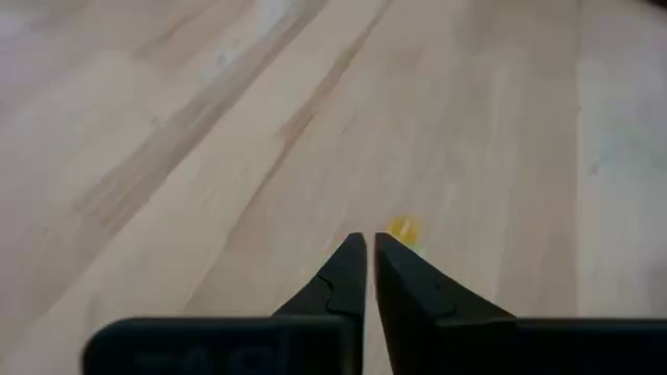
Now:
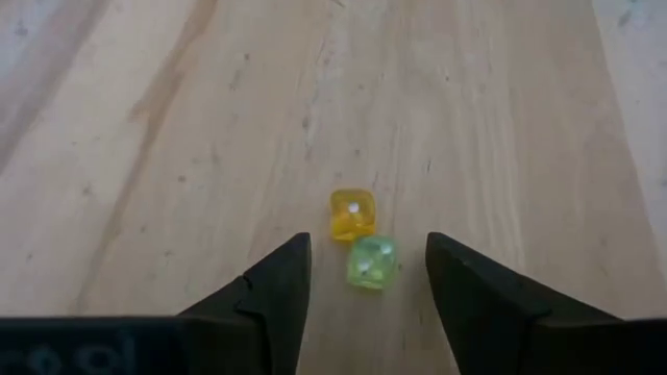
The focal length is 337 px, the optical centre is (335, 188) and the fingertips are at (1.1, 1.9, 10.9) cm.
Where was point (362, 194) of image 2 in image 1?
[410, 220]
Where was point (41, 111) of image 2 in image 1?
[218, 121]
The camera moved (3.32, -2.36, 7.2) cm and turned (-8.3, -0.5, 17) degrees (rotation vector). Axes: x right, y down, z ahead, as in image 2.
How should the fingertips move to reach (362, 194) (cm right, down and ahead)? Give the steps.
Match in image 1: (410, 220)
Lens distortion: small
Without the rotation = (410, 220) rotated by (8.3, 0.5, -17) degrees = (412, 148)
Disparity in x = 412 - 362 = 50 px
Pixels from centre = 412 - 335 = 77 px
Depth = (focal length * move right - pixels from centre * move ahead) / disparity = (337 * 3.32 - 77 * 7.2) / 50 = (1118.84 - 554.4) / 50 = 564.44 / 50 = 11.3 cm
Right of the camera = (x - centre x) * depth / focal length = (362 - 335) * 11.3 / 337 = 0.9 cm
Down from the camera = (y - centre y) * depth / focal length = (194 - 188) * 11.3 / 337 = 0.2 cm
From the fingertips = (right, down, depth) - fingertips = (0.9, 0.2, 11.3) - (1.1, 1.9, 10.9) = (-0.2, -1.7, 0.4) cm
Between the fingers? maybe
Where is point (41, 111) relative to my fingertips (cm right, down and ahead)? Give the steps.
Match in image 1: (218, 121)
Lens distortion: small
Without the rotation = (218, 121) rotated by (8.3, 0.5, -17) degrees = (195, 108)
Disparity in x = 195 - 41 = 154 px
Pixels from centre = 195 - 335 = -140 px
Depth = (focal length * move right - pixels from centre * move ahead) / disparity = (337 * 3.32 - (-140) * 7.2) / 154 = (1118.84 - (-1008)) / 154 = 2126.84 / 154 = 13.8 cm
Right of the camera ≈ -12.2 cm
Down from the camera ≈ -3.2 cm
From the fingertips = (right, down, depth) - fingertips = (-12.2, -3.2, 13.8) - (1.1, 1.9, 10.9) = (-13.3, -5.1, 2.9) cm
Between the fingers? no
